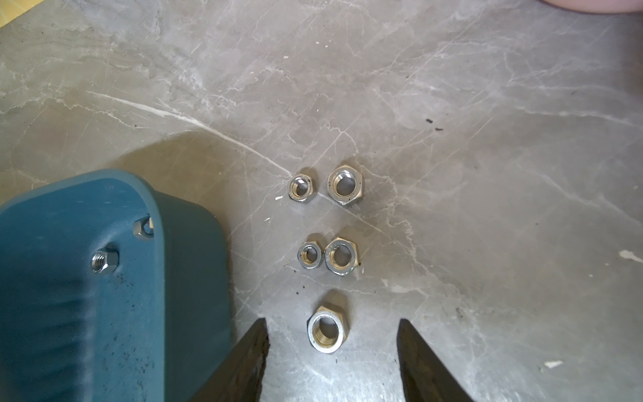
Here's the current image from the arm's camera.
estimated 3D distance, the spot at pixel (76, 110) to the spot at pixel (377, 268) (centimetres) = 36
depth to the spot at pixel (532, 374) (centimetres) = 12
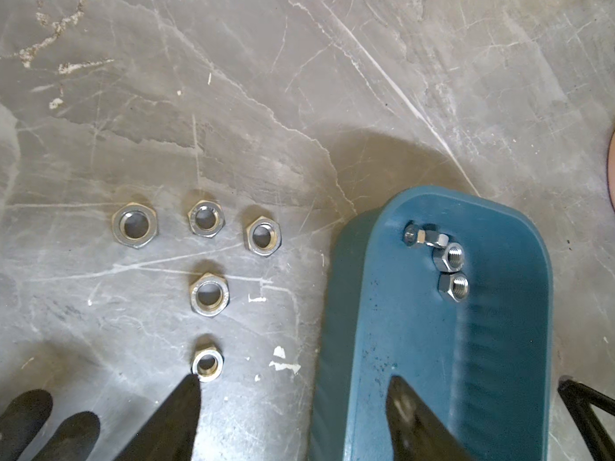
estimated 3D distance, the spot at pixel (208, 372) to the spot at pixel (216, 64) (centimetres) = 19
depth to the spot at pixel (216, 64) (centimetres) = 20
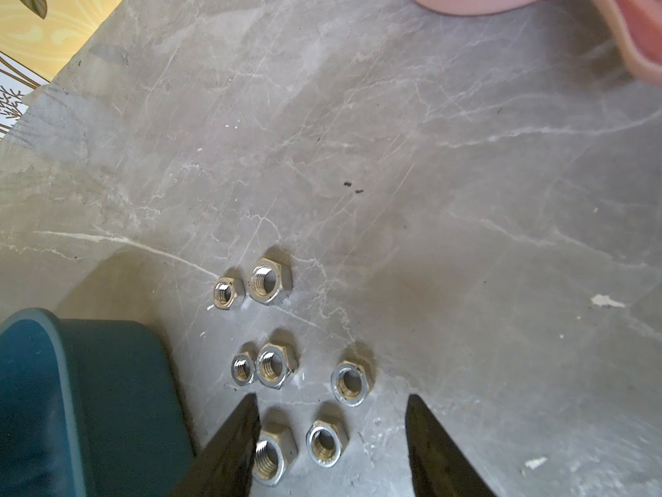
estimated 3D distance, the spot at pixel (544, 289) to the spot at pixel (657, 206) (centimetres) = 5
depth to the spot at pixel (657, 206) (centimetres) = 11
